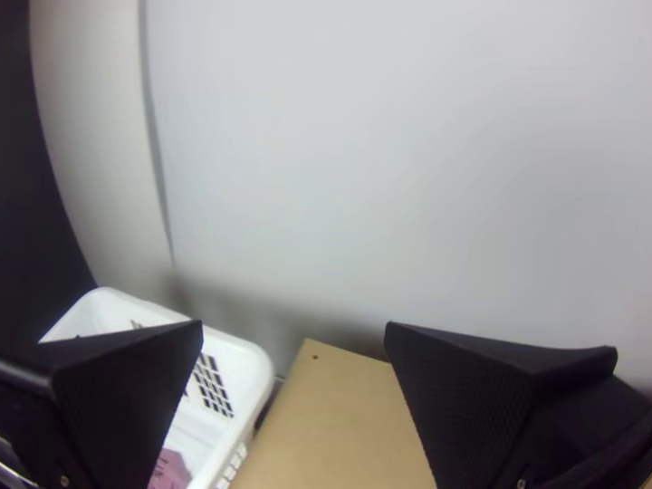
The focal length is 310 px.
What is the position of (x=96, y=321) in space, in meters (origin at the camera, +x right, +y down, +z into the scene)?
(-0.438, 0.150, 0.469)

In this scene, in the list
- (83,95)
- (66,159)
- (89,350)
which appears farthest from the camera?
(66,159)

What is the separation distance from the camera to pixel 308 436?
322mm

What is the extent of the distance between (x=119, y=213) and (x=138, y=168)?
0.186 metres

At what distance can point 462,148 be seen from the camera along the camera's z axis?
0.352 metres

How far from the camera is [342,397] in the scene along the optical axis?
370 mm

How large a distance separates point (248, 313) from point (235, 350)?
1.034 feet

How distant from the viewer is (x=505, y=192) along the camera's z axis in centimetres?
35.8

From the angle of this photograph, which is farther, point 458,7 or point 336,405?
point 336,405

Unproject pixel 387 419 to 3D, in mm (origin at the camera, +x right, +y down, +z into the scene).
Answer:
(83, 220, 347)

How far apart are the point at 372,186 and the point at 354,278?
0.542 feet

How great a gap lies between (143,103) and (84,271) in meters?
0.872

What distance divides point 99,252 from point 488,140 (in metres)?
1.094

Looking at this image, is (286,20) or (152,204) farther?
(152,204)

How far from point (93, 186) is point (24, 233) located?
0.375 meters

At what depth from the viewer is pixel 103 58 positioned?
439mm

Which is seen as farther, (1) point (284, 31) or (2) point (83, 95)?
(2) point (83, 95)

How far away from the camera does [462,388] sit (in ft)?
0.212

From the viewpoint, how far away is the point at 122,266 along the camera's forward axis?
0.818 m

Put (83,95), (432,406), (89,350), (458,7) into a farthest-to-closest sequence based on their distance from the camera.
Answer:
(83,95), (458,7), (432,406), (89,350)

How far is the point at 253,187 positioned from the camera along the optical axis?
0.495 meters

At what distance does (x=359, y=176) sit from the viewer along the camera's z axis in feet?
1.386

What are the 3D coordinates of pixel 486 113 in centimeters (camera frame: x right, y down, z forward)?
(19.7, -15.6, 31.8)
